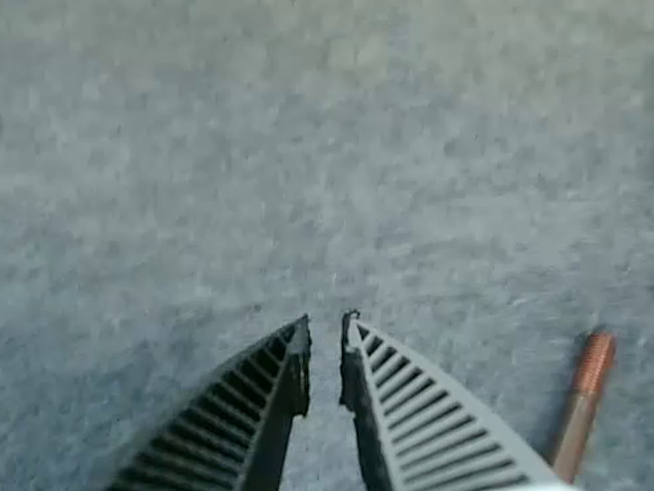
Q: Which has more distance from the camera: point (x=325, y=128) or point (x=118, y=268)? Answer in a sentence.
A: I think point (x=325, y=128).
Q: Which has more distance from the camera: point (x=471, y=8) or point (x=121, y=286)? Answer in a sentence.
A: I think point (x=471, y=8).
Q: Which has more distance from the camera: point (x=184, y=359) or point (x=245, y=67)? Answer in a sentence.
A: I think point (x=245, y=67).
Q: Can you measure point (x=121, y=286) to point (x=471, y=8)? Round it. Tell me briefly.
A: Around 0.24 m, point to point.
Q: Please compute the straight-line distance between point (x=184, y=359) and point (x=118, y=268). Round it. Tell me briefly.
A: 0.05 m
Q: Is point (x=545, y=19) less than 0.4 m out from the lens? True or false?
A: True
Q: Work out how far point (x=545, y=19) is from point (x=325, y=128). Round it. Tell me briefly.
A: Just about 0.14 m.
